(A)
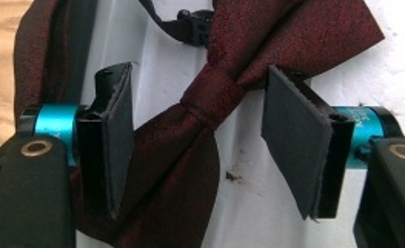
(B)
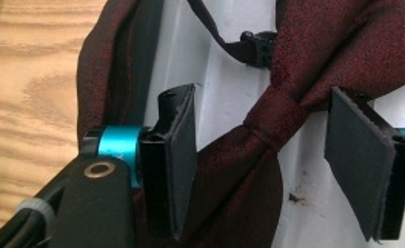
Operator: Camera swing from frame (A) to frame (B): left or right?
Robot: left
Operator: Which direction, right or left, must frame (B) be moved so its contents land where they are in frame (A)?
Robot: left
